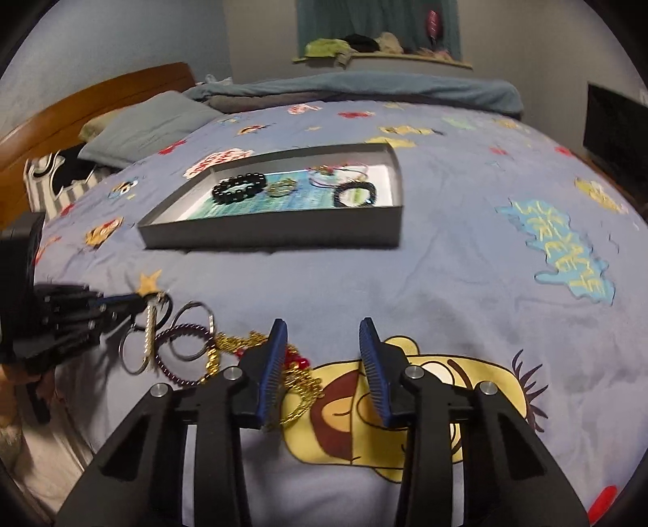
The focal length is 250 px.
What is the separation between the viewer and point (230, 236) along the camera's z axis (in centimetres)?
21.5

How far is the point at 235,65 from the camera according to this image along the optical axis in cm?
179.3

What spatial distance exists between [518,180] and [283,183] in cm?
35.3

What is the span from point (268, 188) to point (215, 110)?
1174 millimetres

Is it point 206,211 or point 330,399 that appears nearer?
point 330,399

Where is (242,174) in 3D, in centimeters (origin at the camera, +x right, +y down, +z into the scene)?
(-12.7, -14.8, 37.1)

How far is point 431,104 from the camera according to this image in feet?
2.859

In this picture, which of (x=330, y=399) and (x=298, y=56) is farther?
(x=298, y=56)

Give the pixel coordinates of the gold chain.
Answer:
(299,389)

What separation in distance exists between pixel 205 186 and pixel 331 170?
209 millimetres

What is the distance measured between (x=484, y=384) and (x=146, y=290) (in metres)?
0.267

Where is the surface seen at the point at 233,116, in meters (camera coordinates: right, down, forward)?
(-0.387, -0.665, 0.919)

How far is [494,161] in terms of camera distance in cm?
32.6

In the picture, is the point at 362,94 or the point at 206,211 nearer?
the point at 206,211

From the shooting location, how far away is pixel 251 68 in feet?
5.947

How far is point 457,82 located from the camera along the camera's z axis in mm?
791

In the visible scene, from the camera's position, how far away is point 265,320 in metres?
0.159

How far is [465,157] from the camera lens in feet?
1.114
